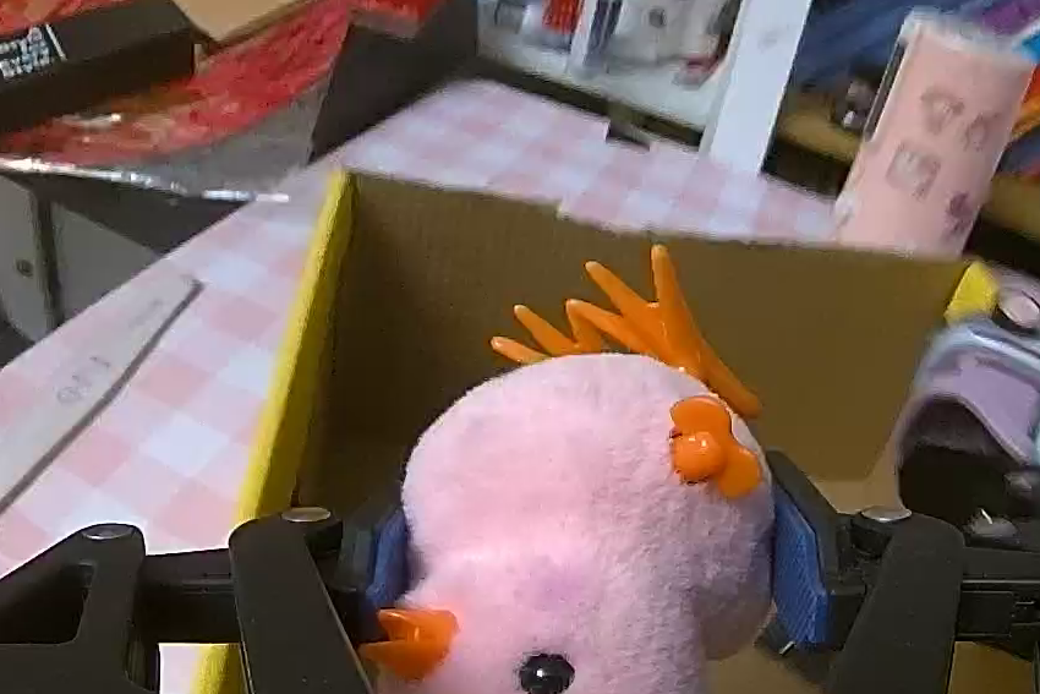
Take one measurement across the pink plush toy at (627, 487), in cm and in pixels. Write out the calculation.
True size ~ 4.7 cm
Edges: (402, 505), (766, 476)
Size in the image = sqrt((766 - 402)**2 + (505 - 476)**2) = 365 px
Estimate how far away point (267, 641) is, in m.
0.073
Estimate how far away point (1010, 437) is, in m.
0.177
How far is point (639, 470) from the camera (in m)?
0.110
